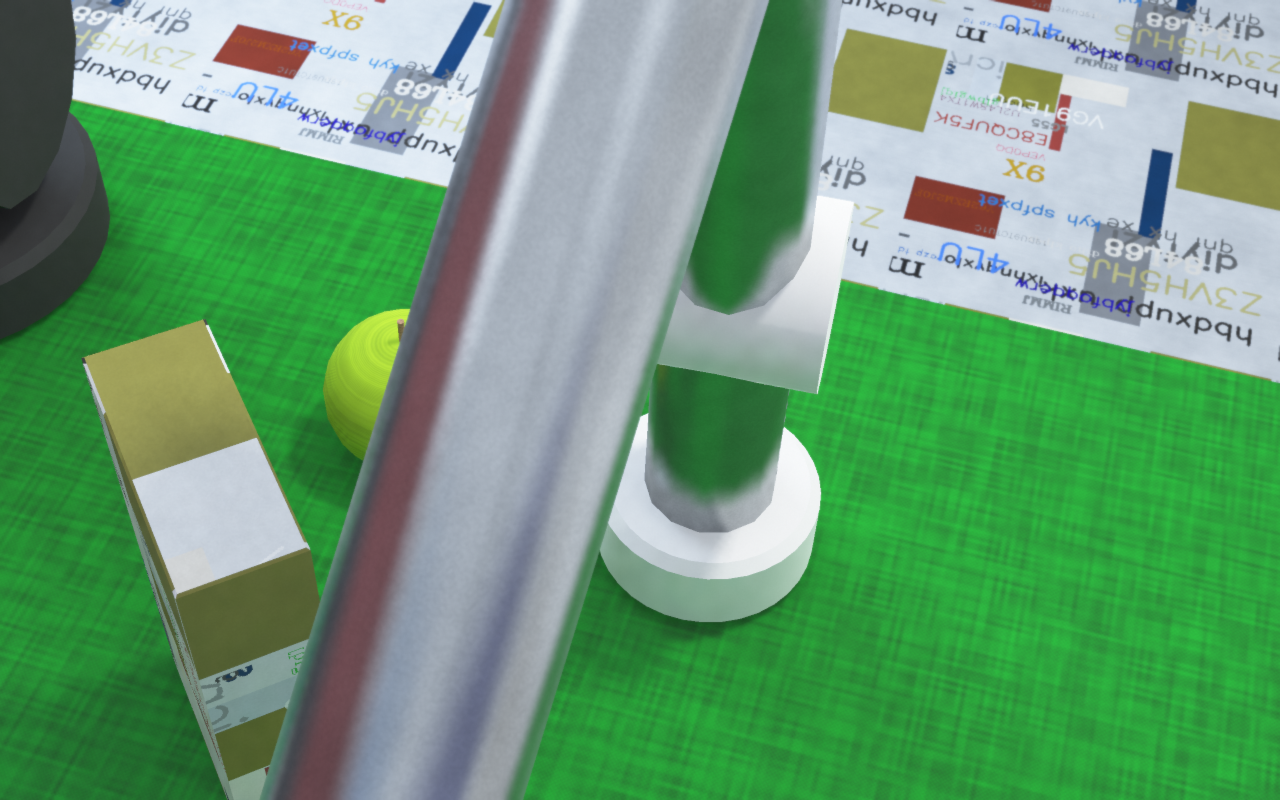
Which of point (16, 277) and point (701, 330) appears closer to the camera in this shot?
point (701, 330)

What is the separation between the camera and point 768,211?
49.1 centimetres

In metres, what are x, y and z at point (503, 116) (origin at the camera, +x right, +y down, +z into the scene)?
(-0.024, -0.050, 0.318)

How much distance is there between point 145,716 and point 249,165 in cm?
27.2

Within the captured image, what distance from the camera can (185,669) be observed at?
0.557 meters

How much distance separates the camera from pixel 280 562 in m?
0.468

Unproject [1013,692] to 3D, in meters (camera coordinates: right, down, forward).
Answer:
(0.130, 0.102, 0.635)

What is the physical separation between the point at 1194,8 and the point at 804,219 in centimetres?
152.6

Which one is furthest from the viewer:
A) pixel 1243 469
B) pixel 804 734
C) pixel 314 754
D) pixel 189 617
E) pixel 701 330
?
pixel 1243 469

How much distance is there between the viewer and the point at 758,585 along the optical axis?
2.079 ft

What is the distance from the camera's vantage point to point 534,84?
0.315 metres

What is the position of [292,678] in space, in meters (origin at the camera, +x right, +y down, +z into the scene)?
(-0.097, 0.078, 0.509)

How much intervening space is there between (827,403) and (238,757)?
287 millimetres

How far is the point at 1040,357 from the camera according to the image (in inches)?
28.96

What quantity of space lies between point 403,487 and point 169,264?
467mm

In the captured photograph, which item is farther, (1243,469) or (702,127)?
(1243,469)

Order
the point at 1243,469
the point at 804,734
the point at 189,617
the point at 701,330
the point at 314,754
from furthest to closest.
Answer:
the point at 1243,469 > the point at 804,734 > the point at 701,330 > the point at 189,617 > the point at 314,754

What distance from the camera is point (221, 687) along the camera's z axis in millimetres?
496

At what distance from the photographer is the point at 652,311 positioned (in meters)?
0.323

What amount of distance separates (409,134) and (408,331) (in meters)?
1.436

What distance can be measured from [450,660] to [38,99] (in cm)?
45.8

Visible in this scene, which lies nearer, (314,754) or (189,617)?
(314,754)

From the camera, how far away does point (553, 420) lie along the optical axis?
0.314 metres
